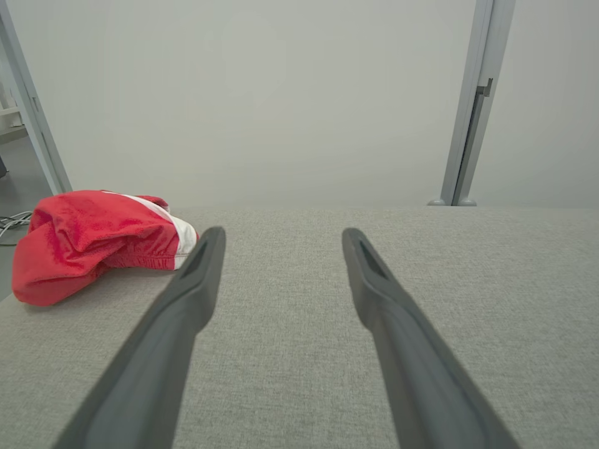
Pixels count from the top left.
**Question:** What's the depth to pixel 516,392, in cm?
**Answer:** 19.0

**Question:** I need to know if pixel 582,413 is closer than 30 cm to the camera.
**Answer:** yes

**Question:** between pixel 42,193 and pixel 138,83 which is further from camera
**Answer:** pixel 42,193

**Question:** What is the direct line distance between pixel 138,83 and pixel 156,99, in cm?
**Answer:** 5.0

